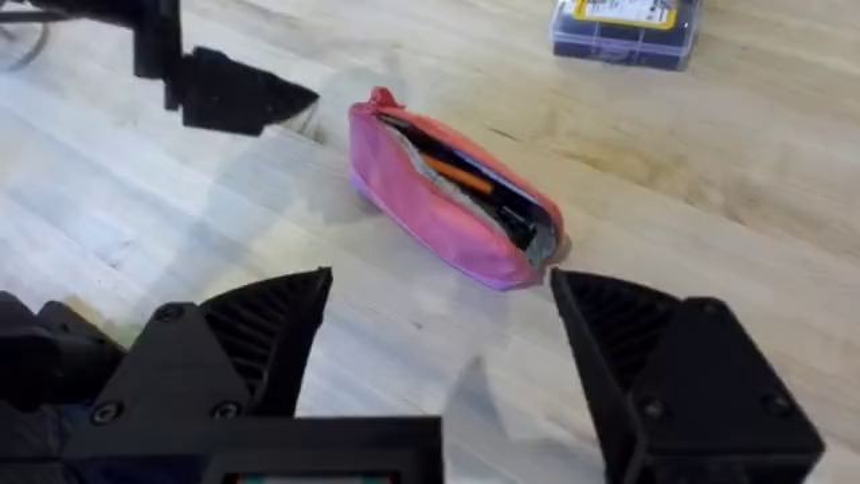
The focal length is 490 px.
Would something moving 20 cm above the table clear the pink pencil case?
yes

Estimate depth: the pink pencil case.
40.7 cm

